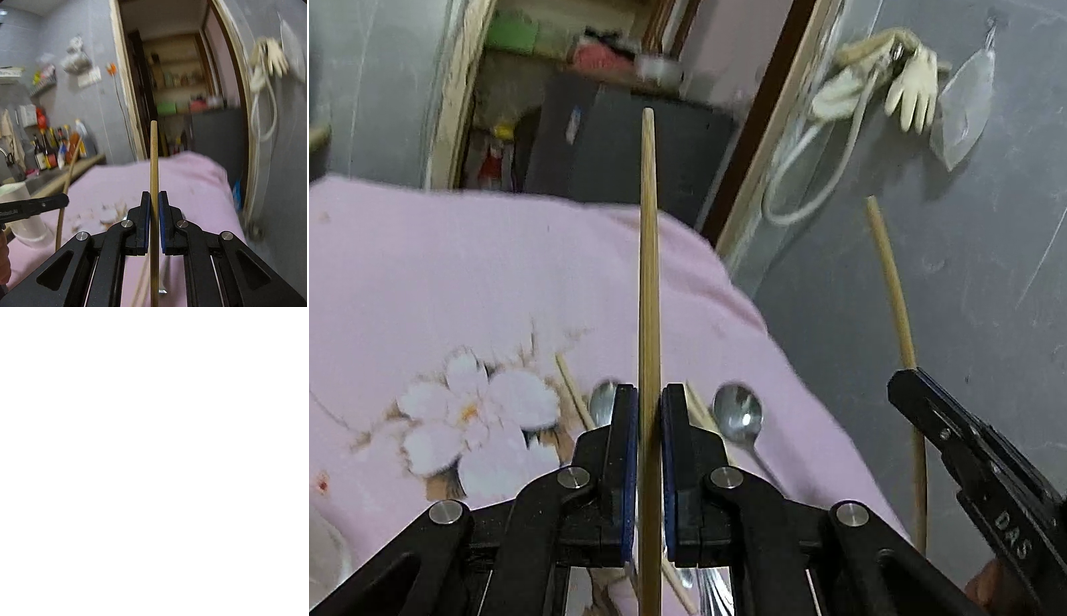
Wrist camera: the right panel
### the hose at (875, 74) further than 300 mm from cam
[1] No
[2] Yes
[2]

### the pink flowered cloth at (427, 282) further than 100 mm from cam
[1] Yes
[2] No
[1]

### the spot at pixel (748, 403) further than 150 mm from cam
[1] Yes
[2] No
[1]

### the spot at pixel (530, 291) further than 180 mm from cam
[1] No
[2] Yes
[2]

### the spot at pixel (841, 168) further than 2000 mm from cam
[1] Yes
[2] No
[2]

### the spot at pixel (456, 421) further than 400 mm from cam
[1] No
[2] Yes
[1]

